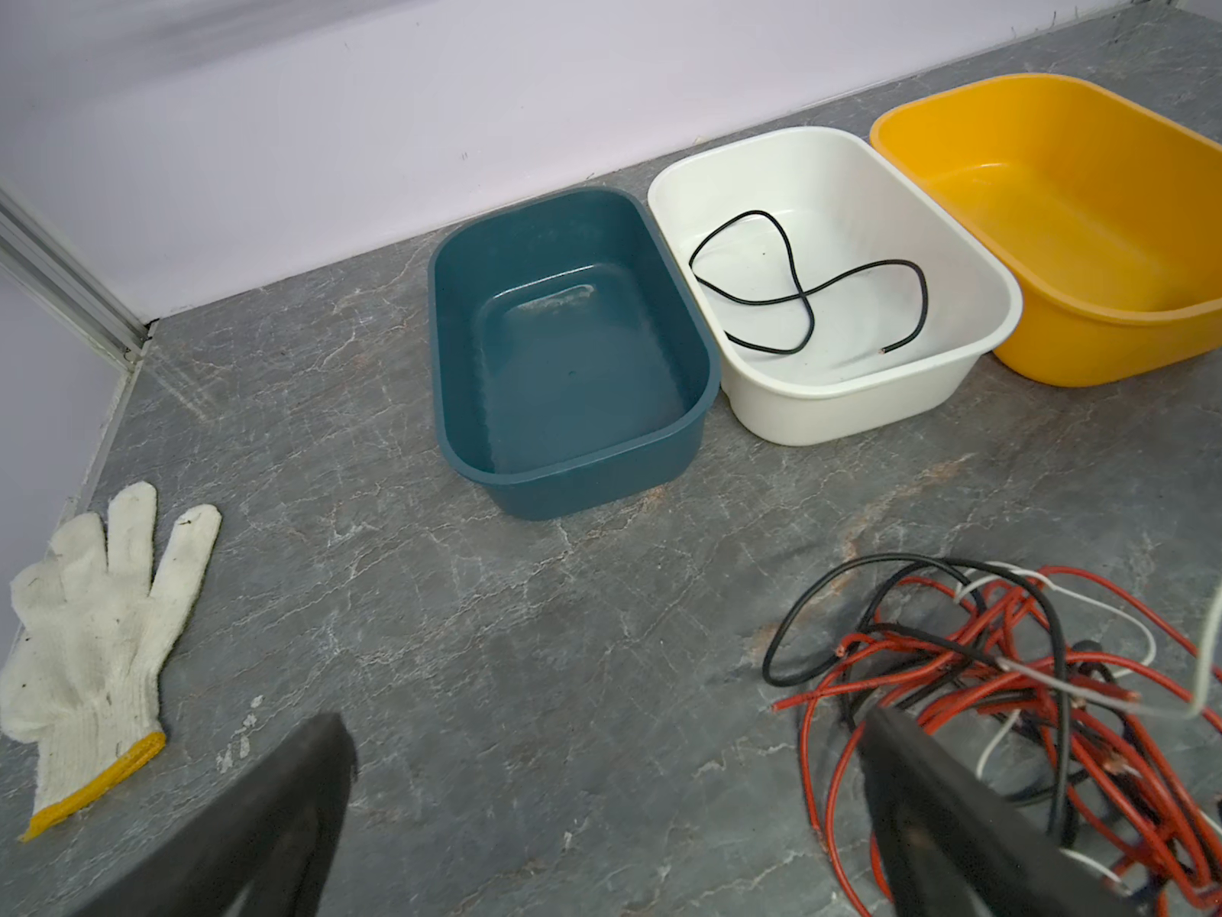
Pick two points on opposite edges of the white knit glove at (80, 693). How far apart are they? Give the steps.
Physical span ≈ 21.1 cm
Edge pixels: (47, 826), (132, 485)
Span in pixels = √((132 - 47)² + (826 - 485)²) = 351 px
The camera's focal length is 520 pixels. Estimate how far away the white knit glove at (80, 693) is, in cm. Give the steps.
Depth = focal length × physical span / span in pixels = 520 × 21.1 / 351 = 31.3 cm
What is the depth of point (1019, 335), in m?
0.30
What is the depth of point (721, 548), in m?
0.30
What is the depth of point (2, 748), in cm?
30.4
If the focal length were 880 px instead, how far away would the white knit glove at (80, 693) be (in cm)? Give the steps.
Depth = focal length × physical span / span in pixels = 880 × 21.1 / 351 = 52.9 cm
